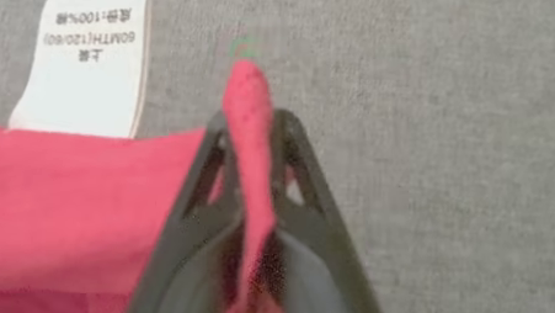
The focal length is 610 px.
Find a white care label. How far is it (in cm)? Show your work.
Position in the image: (87, 64)
Edges: (33, 52), (144, 62)
Size in the image = sqrt((144 - 33)^2 + (62 - 52)^2) = 111 px
Physical size ≈ 3.9 cm
Distance = focal length * physical size / size in the image = 610 * 3.9 / 111 = 21.4 cm
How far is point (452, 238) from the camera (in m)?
0.16
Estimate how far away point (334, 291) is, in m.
0.07
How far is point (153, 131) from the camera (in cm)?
18.7
